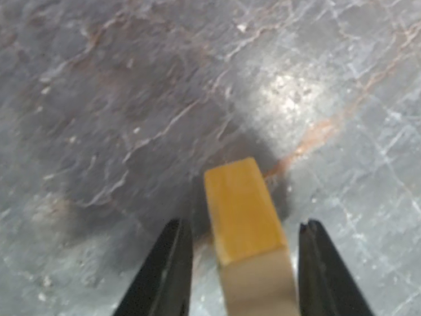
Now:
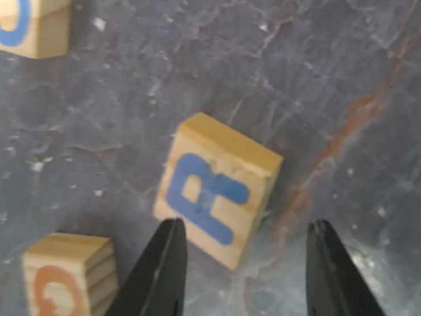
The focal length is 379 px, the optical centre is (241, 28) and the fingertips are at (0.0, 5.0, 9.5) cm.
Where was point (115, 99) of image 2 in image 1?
out of view
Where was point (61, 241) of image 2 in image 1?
out of view
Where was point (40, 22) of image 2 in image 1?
out of view
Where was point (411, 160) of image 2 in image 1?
[345, 180]
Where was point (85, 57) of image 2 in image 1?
out of view
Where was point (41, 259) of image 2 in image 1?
out of view
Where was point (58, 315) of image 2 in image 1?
out of view
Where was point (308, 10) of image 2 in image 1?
[297, 22]
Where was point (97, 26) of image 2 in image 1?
out of view
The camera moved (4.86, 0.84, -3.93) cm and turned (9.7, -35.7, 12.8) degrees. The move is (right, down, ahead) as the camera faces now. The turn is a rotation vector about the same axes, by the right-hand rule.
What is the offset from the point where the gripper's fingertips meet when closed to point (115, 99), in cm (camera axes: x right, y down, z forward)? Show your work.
Same point in image 1: out of view, so can't triangulate
Depth by eye ≈ 13.7 cm
Right of the camera ≈ -4.6 cm
Down from the camera ≈ 2.4 cm
Offset = (right, down, depth) - fingertips = (-4.6, 2.4, 13.7) - (0.0, 5.0, 9.5) = (-4.6, -2.6, 4.2) cm
Between the fingers? no
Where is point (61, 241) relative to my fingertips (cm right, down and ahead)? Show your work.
Same point in image 1: out of view, so can't triangulate
Depth by eye ≈ 14.3 cm
Right of the camera ≈ -6.8 cm
Down from the camera ≈ 7.5 cm
Offset = (right, down, depth) - fingertips = (-6.8, 7.5, 14.3) - (0.0, 5.0, 9.5) = (-6.8, 2.5, 4.8) cm
Between the fingers? no
